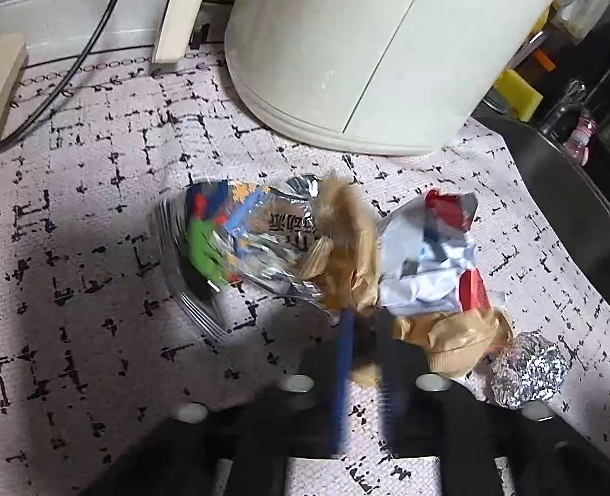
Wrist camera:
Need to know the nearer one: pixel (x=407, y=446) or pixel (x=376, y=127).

pixel (x=407, y=446)

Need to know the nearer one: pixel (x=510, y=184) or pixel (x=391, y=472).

pixel (x=391, y=472)

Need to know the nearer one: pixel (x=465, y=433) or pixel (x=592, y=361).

pixel (x=465, y=433)

